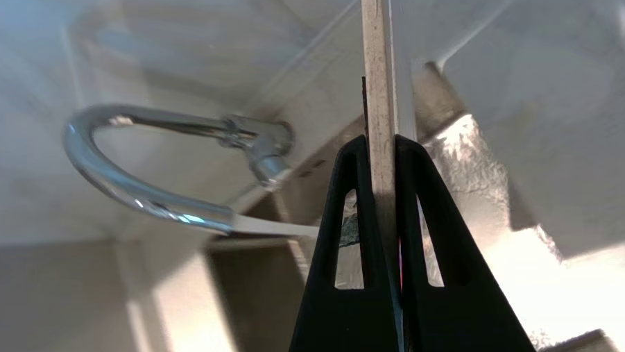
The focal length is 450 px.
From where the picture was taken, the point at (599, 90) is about 44.2 centimeters away.
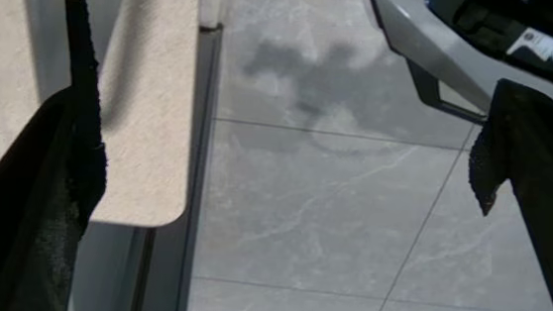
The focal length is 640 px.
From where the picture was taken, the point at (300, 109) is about 119.8 centimeters away.
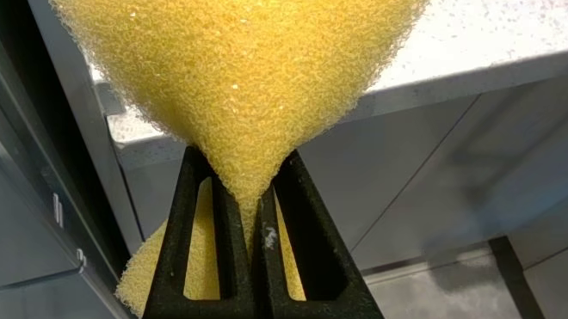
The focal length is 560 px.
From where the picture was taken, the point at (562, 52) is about 44.4 centimeters away.
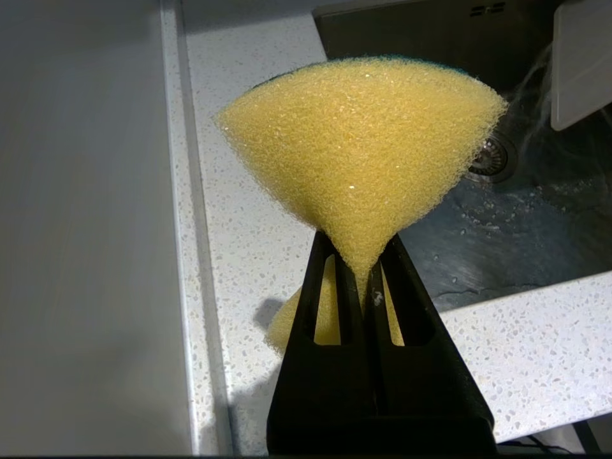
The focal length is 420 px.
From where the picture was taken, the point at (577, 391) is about 29.9 centimeters away.
